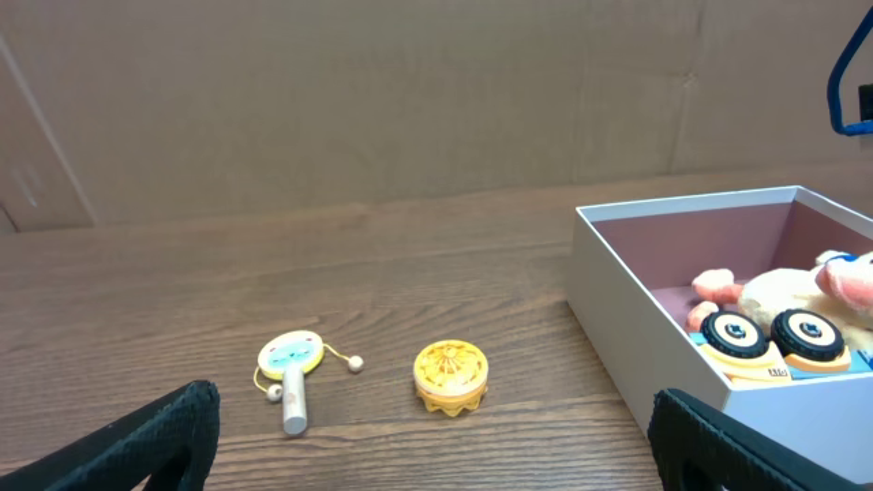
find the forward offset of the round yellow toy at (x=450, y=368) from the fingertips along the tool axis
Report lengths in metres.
0.166 m
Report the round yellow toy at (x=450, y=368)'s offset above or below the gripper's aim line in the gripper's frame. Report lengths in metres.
down 0.137 m
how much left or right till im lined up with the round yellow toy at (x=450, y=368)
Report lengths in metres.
right 0.010 m
